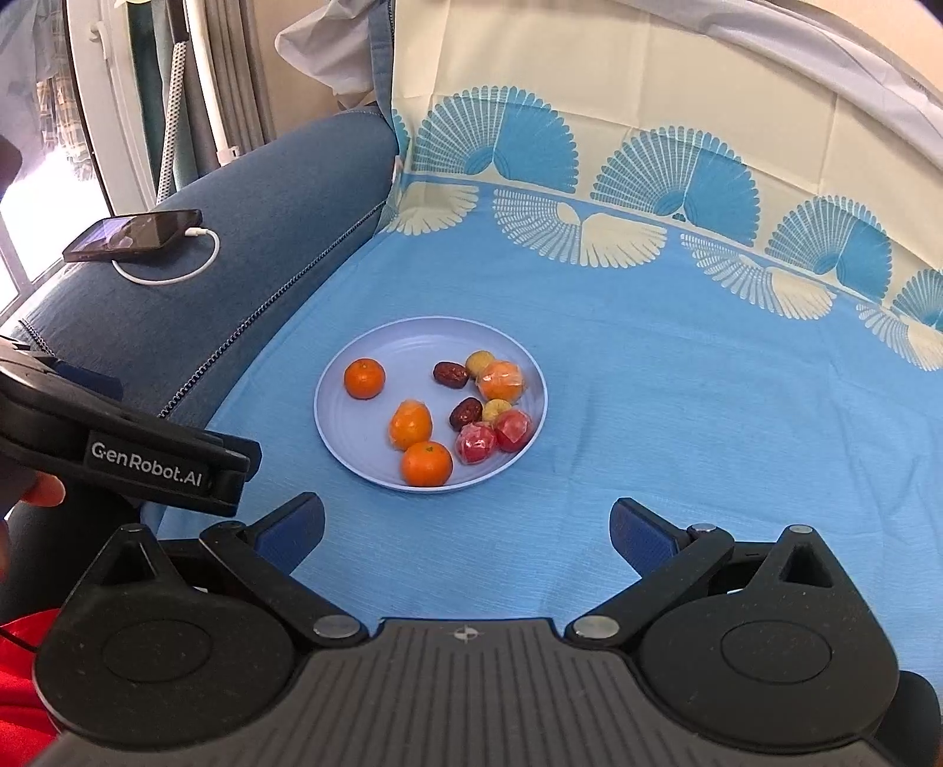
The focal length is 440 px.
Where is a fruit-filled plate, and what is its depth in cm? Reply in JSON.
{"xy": [411, 422], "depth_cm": 34.5}
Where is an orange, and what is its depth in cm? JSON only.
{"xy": [427, 462], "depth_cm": 31.9}
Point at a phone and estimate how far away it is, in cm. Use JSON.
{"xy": [119, 238], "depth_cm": 30.8}
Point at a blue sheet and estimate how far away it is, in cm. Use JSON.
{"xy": [705, 406], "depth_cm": 39.0}
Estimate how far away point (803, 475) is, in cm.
32.4
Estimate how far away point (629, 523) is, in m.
0.119
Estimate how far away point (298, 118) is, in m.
0.888
